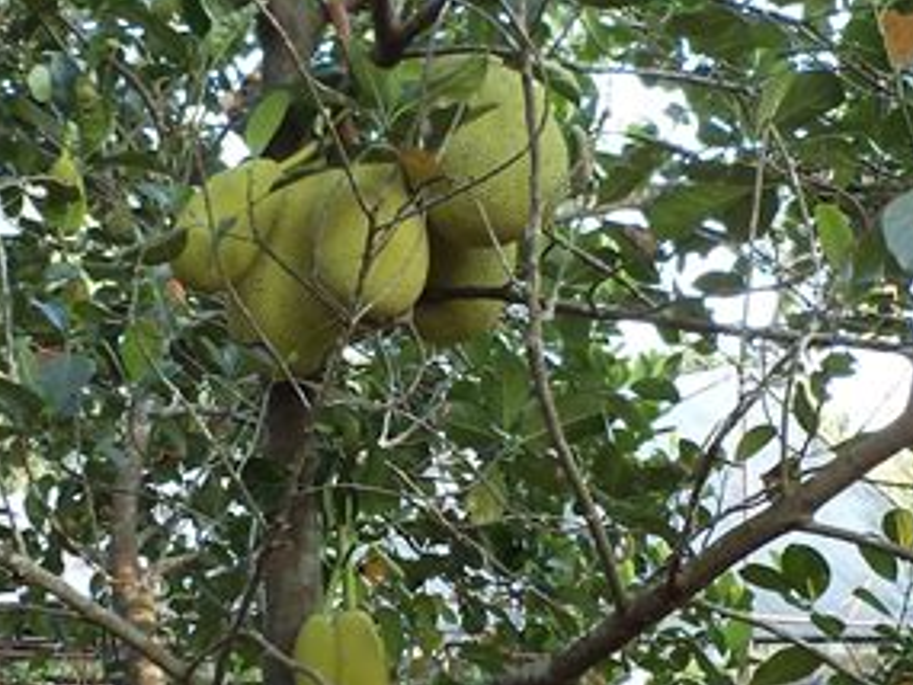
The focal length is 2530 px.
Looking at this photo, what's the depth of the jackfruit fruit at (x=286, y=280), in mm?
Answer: Its depth is about 4150 millimetres.
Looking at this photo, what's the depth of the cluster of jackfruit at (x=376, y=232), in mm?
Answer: Its depth is about 3862 millimetres.
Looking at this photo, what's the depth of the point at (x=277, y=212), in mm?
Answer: Its depth is about 4161 millimetres.
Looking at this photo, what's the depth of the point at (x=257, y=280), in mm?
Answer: Its depth is about 4167 millimetres.
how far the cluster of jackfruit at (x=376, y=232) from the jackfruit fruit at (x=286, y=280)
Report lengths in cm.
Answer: I'd say 33.0 centimetres.
